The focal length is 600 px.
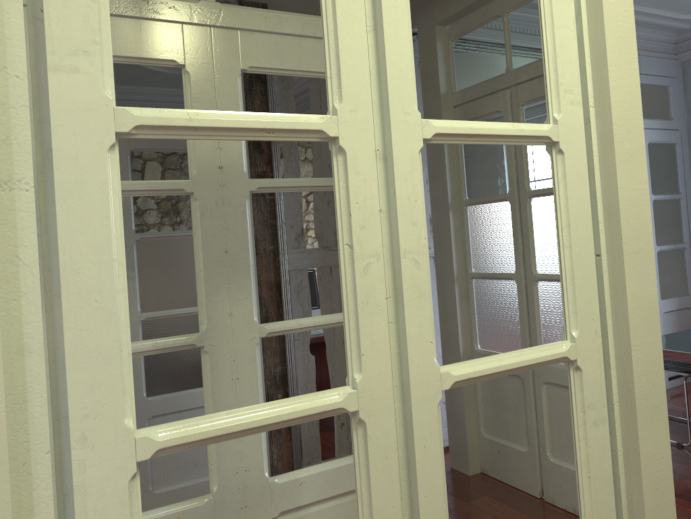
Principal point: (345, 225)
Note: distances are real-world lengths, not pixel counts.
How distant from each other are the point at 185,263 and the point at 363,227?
2400mm

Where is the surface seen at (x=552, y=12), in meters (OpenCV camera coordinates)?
(0.42, -0.43, 1.21)

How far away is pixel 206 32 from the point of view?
175 centimetres

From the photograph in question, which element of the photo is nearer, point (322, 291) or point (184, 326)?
point (184, 326)

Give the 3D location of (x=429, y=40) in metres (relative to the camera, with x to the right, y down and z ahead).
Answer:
(0.51, -1.12, 3.62)

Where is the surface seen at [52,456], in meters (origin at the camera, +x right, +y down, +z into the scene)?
(-0.73, 0.58, 1.50)

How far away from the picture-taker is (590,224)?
123 cm

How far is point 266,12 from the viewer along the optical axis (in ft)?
6.04

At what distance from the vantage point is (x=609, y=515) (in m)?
1.21

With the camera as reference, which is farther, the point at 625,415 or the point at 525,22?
the point at 525,22

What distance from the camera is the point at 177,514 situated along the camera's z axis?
5.35 feet

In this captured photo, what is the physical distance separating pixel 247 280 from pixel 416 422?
2.90ft

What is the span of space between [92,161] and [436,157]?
2987 millimetres

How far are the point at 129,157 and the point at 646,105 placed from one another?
476 cm

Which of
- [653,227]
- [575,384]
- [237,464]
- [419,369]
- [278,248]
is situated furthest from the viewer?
[653,227]

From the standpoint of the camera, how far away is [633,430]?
3.99 ft

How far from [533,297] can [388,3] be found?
2389 millimetres

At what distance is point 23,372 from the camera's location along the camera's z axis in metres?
0.73

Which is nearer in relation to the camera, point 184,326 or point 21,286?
point 21,286

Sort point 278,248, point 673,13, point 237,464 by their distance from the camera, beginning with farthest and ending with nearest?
point 673,13 → point 278,248 → point 237,464

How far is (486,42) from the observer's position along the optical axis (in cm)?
333

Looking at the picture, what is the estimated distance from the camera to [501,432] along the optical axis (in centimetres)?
339

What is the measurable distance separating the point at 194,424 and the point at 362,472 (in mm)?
291
